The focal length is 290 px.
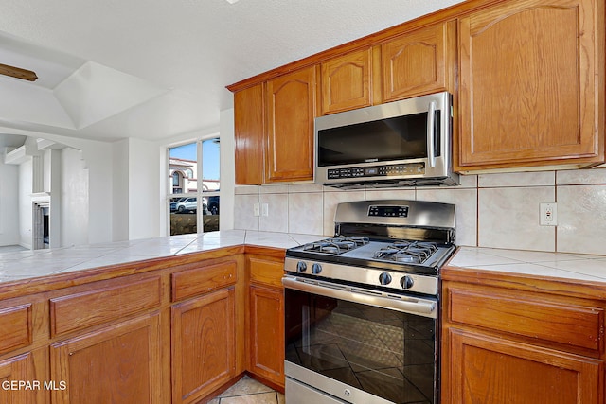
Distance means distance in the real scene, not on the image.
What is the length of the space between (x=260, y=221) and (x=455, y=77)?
5.87 ft

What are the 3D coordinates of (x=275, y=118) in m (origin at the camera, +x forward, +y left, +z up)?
(2.10, 0.20, 0.60)

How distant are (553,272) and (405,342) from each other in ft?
1.97

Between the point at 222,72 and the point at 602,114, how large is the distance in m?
2.12

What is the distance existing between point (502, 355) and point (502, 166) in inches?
31.5

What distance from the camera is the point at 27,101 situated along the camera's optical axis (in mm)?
3186

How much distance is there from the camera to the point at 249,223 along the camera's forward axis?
2662 mm

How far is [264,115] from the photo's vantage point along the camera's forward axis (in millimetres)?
2166

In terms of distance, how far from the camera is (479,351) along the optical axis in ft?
3.59

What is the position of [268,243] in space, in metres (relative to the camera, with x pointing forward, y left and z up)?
(1.83, 0.22, -0.26)

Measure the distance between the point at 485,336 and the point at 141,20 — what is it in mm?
2165

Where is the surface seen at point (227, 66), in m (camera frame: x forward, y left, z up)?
(2.05, 0.53, 0.96)

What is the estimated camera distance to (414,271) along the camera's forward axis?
3.85ft

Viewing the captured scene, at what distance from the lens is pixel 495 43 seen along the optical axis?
1337mm

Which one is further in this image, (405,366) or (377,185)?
(377,185)

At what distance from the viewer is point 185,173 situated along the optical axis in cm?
418

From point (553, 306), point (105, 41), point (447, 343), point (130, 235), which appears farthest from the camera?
point (130, 235)

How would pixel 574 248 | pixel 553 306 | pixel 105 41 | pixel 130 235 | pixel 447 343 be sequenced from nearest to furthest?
pixel 553 306
pixel 447 343
pixel 574 248
pixel 105 41
pixel 130 235

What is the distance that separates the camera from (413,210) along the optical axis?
1.74 meters

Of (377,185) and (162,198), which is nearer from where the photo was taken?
(377,185)

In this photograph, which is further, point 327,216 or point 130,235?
point 130,235

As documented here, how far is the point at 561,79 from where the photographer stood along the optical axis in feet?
3.95

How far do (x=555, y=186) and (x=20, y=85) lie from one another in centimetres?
469
